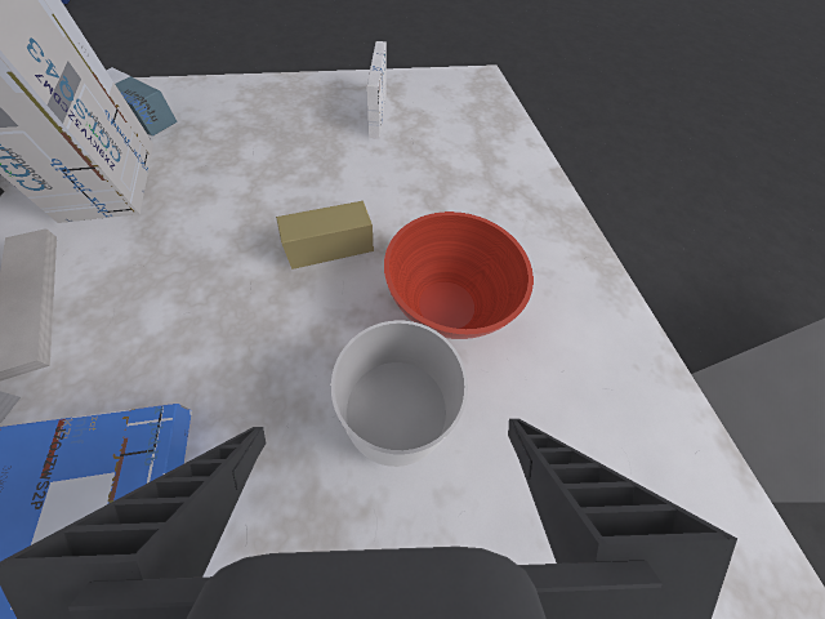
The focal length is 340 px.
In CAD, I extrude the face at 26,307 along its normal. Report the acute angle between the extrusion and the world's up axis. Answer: ~0°
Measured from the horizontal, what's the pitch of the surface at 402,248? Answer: ~73°
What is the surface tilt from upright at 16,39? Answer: ~0°
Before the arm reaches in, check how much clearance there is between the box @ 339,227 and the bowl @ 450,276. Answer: ~0.037 m
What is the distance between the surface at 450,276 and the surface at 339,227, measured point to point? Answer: ~0.102 m
